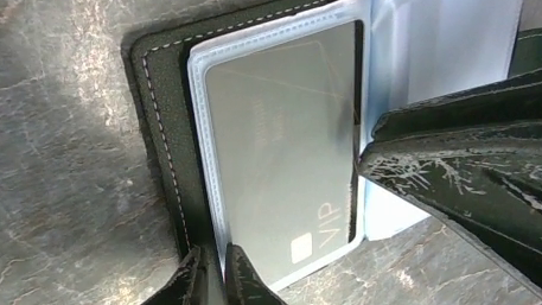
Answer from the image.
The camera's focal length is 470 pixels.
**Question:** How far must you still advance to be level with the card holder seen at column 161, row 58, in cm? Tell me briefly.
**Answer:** Roughly 2.0 cm ahead of the tips.

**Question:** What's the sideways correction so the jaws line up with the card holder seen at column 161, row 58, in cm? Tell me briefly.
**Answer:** 1.3 cm to the left, more or less.

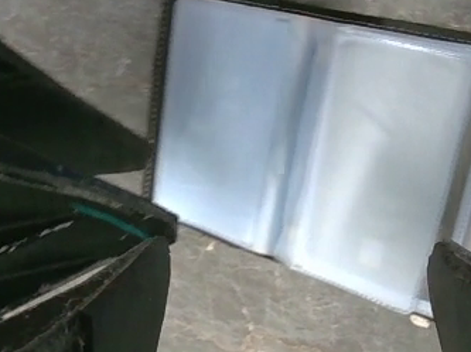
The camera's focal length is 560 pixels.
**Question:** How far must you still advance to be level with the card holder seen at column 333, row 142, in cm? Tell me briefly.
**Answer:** Roughly 6.4 cm ahead of the tips.

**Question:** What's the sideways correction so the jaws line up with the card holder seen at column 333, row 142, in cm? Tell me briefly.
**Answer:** 1.4 cm to the right, more or less.

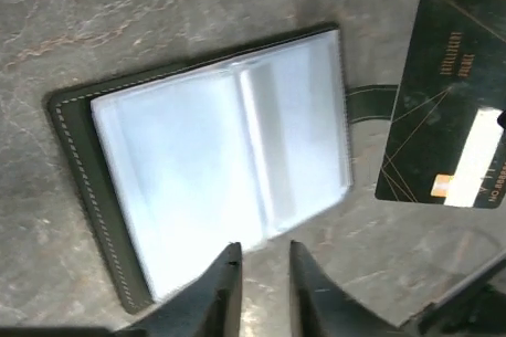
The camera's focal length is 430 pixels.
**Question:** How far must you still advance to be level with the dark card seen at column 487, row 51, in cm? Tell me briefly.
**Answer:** Roughly 4.7 cm ahead of the tips.

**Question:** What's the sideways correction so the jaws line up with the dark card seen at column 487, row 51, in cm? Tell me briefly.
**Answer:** 7.5 cm to the right, more or less.

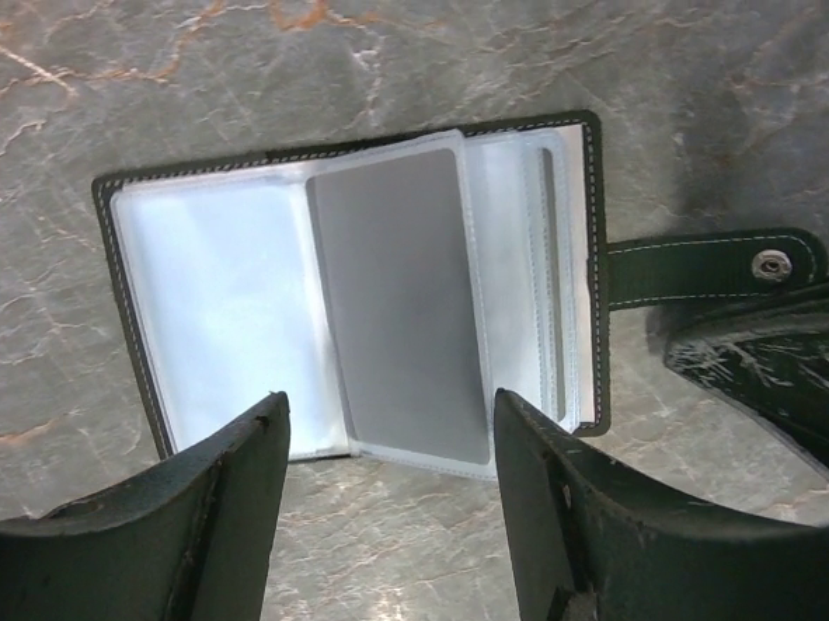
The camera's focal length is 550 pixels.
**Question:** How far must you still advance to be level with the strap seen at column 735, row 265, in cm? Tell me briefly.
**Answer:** Roughly 4.6 cm ahead of the tips.

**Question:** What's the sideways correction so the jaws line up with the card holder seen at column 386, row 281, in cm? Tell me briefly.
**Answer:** 0.1 cm to the left, more or less.

